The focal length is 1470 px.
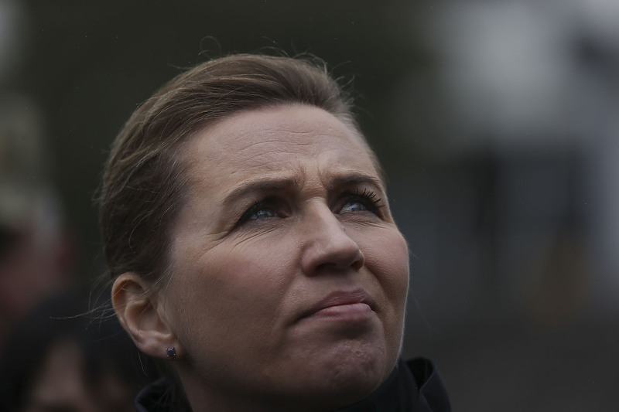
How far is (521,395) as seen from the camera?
12.3 metres

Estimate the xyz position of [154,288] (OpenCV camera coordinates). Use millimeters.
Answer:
(-546, 291, 5184)

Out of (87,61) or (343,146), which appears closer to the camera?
(343,146)

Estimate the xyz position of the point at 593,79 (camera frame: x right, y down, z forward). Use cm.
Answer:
(280, -125, 1452)

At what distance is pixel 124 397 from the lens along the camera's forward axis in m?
6.65

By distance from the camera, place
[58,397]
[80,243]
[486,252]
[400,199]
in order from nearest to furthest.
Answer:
[58,397]
[80,243]
[400,199]
[486,252]

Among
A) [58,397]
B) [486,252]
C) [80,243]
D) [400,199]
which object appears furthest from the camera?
[486,252]

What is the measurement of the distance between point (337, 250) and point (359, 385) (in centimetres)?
40

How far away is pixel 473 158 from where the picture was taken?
14719 millimetres

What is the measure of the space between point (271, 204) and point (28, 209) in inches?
153

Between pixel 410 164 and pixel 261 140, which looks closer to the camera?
pixel 261 140

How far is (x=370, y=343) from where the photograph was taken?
4.43 meters

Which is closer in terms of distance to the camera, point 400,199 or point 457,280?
point 400,199

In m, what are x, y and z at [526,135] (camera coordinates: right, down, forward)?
(2.38, -0.77, 16.14)

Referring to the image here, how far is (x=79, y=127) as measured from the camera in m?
8.11

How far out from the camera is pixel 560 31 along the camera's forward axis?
1369 centimetres

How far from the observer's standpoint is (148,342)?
5152 millimetres

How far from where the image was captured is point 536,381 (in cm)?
1320

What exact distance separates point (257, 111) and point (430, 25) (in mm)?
9372

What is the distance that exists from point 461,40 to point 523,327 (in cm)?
315

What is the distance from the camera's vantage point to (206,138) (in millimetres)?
5105

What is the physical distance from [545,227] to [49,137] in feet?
21.6

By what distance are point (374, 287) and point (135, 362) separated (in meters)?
2.32
